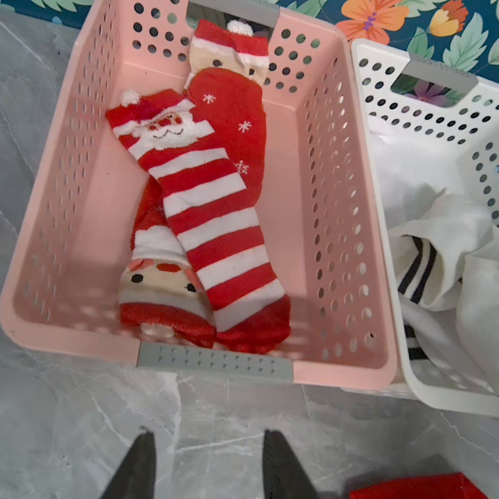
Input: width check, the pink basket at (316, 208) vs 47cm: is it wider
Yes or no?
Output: no
